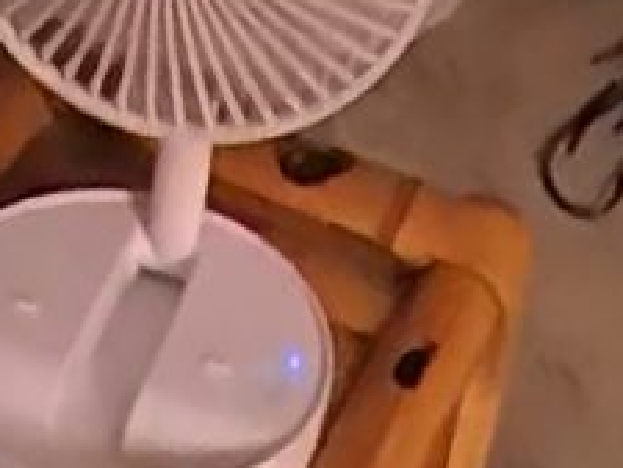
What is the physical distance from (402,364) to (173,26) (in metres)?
0.210

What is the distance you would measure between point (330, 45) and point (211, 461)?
0.173 meters

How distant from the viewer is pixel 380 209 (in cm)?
77.8

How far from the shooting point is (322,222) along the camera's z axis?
2.554ft

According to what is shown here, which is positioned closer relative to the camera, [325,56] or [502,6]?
[325,56]

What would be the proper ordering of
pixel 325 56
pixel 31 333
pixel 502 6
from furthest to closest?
pixel 502 6 → pixel 31 333 → pixel 325 56

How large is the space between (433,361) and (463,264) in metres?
0.064

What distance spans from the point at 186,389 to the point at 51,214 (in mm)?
106

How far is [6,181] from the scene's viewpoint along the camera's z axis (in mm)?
732

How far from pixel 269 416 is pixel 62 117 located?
8.18 inches

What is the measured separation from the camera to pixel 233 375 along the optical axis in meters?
0.660

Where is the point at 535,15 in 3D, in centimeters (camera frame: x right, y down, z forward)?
(16.6, -16.2, 130.4)

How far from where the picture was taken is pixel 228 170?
2.492 ft

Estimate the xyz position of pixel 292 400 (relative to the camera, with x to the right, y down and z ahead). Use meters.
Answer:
(-0.008, 0.061, 0.654)

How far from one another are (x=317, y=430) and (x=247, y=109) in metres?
0.140

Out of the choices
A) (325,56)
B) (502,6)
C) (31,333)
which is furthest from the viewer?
(502,6)

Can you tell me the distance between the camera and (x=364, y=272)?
773 mm

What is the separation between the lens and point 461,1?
1309 millimetres

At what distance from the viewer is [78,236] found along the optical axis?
713 mm

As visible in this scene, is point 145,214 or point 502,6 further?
point 502,6

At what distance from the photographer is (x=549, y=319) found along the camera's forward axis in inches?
41.95

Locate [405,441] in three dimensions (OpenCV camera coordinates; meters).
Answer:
(0.036, 0.079, 0.684)
